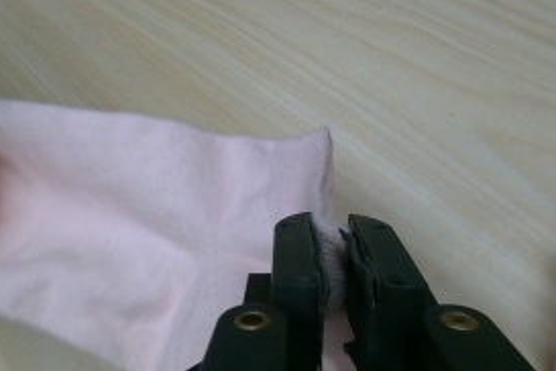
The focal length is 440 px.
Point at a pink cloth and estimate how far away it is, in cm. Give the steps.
Location: (98, 263)
Endpoints: (110, 362), (133, 114)
Apparent size = √((133 - 110)² + (362 - 114)²) = 249 px
True size ≈ 7.4 cm
Depth = focal length × true size / apparent size = 440 × 7.4 / 249 = 13.1 cm
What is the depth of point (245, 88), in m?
0.194
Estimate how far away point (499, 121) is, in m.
0.167
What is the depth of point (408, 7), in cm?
19.4
